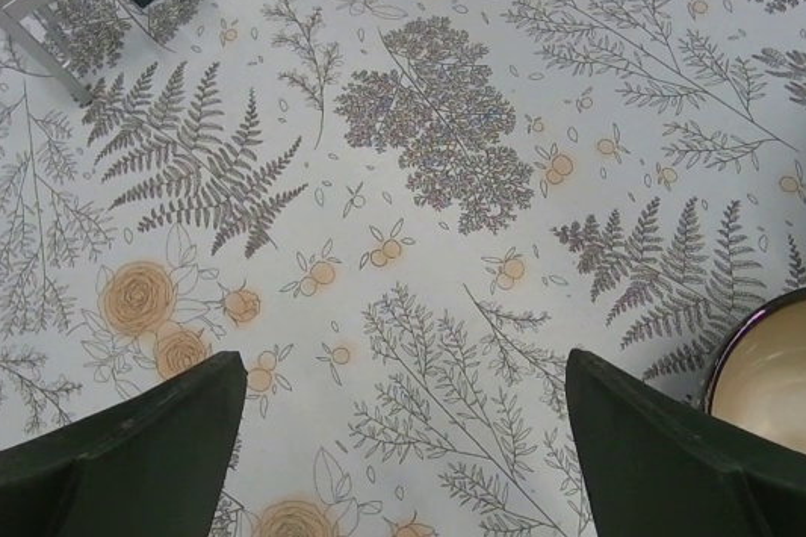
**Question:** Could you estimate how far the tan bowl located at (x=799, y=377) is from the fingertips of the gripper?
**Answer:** about 20.0 centimeters

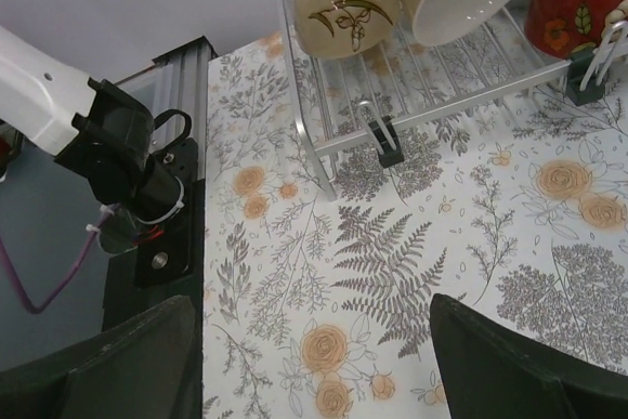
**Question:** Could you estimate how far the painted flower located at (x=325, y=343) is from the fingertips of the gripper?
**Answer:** about 20.5 centimeters

